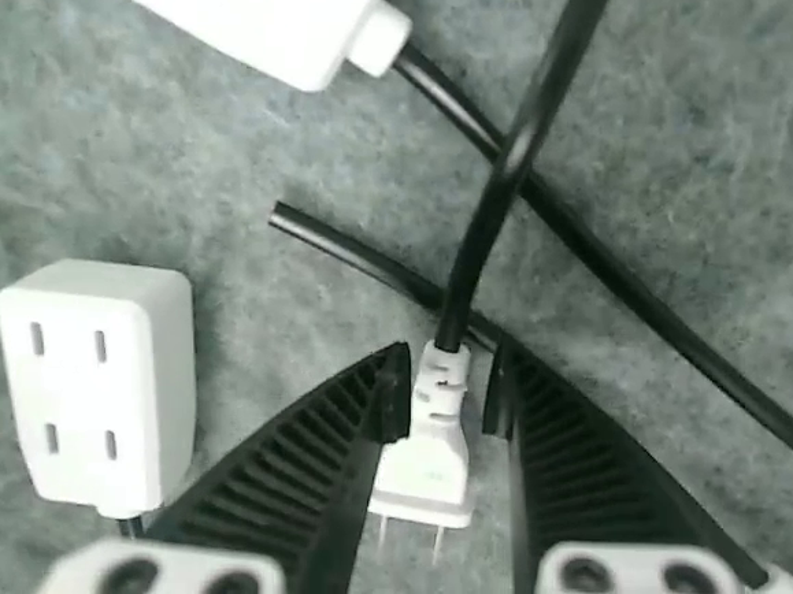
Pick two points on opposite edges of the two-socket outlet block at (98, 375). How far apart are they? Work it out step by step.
Physical size ≈ 5.2 cm
Edge pixels: (94, 262), (104, 515)
Size in the image = √((104 − 94)² + (515 − 262)²) = 253 px
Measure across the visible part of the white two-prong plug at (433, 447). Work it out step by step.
Physical size ≈ 3.8 cm
Edge pixels: (418, 522), (454, 352)
Size in the image = √((454 − 418)² + (522 − 352)²) = 174 px
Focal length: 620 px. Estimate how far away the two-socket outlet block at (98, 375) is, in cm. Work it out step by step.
Depth = focal length × physical size / size in the image = 620 × 5.2 / 253 = 12.7 cm
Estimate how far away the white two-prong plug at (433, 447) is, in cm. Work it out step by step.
Depth = focal length × physical size / size in the image = 620 × 3.8 / 174 = 13.5 cm
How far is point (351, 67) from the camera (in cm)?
11.8
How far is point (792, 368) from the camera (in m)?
0.129
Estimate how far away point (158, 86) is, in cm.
12.2
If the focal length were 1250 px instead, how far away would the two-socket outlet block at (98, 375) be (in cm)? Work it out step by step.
Depth = focal length × physical size / size in the image = 1250 × 5.2 / 253 = 25.7 cm
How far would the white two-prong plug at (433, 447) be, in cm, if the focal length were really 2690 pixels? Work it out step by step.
Depth = focal length × physical size / size in the image = 2690 × 3.8 / 174 = 58.7 cm
